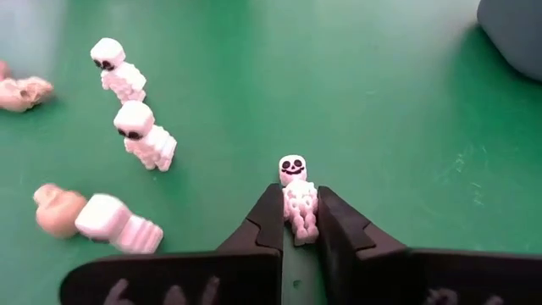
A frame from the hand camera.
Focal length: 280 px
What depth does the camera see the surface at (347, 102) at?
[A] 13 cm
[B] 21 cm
A
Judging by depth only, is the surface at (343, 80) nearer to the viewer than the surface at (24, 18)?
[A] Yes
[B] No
A
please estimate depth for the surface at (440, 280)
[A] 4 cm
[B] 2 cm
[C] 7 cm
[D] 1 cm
A
